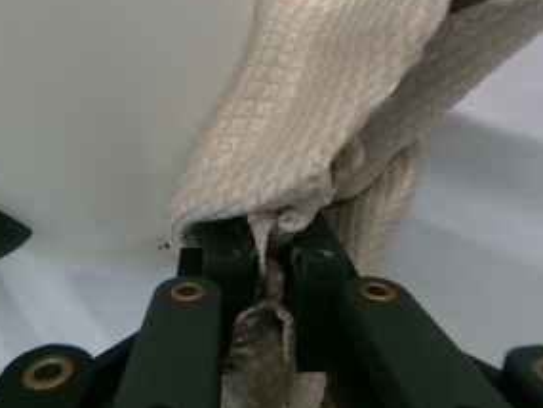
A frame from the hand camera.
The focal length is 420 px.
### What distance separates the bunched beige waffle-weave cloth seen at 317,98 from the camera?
8.1 centimetres.

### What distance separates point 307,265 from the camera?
7.5 centimetres.

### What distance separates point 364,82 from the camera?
7.7 centimetres.

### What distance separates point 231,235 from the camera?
8.6 centimetres.

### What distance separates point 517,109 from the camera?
11.4 centimetres.

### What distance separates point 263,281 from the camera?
8.6 centimetres.

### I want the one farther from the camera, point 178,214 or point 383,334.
Point 178,214.

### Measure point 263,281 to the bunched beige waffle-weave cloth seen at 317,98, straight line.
3.8 centimetres.

